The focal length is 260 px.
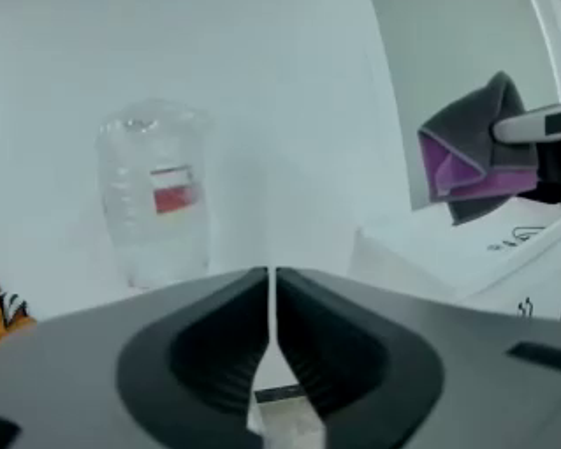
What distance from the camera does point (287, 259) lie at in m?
1.080

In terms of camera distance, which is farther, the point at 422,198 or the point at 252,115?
the point at 422,198

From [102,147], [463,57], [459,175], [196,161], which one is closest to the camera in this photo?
[459,175]

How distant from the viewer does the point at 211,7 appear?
79.0 centimetres

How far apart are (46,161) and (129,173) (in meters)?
0.715

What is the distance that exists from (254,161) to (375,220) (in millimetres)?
557

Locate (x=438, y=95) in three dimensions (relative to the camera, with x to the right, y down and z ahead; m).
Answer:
(0.842, -0.619, 1.148)

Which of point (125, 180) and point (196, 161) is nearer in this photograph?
point (125, 180)

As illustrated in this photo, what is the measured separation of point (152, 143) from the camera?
55.7 centimetres

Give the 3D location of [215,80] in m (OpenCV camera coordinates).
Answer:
(-0.250, -0.529, 0.872)

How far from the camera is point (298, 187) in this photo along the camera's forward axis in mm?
1013

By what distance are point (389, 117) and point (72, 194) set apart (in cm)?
135.0

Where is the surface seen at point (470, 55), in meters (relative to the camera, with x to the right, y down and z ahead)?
(1.125, -0.889, 1.121)

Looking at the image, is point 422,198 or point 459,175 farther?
point 422,198

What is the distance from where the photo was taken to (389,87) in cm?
96.1

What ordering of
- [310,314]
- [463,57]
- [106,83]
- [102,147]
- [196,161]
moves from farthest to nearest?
[463,57]
[106,83]
[196,161]
[102,147]
[310,314]

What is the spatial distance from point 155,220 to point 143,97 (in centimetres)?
58.5

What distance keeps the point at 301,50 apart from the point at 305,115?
10.57 inches

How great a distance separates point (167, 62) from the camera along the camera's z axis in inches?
32.82

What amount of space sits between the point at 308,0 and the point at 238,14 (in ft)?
1.013

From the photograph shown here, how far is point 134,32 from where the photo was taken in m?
0.783

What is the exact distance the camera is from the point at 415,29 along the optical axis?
104.3 centimetres

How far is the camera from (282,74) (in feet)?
2.935
